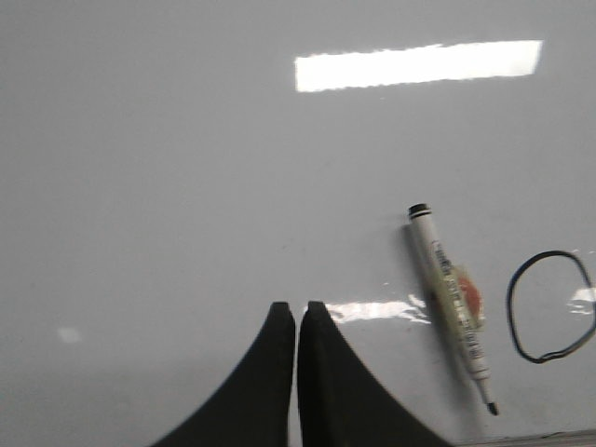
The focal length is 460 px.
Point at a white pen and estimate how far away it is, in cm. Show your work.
Location: (441, 275)
Edges: (413, 206), (498, 409)
Size in the image = √((498 − 413)² + (409 − 206)²) = 220 px
Actual size ≈ 14.4 cm
Distance = focal length × actual size ÷ size in the image = 460 × 14.4 ÷ 220 = 30.1 cm
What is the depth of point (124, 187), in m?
0.340
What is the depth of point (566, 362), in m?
0.310
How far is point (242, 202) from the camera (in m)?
0.338
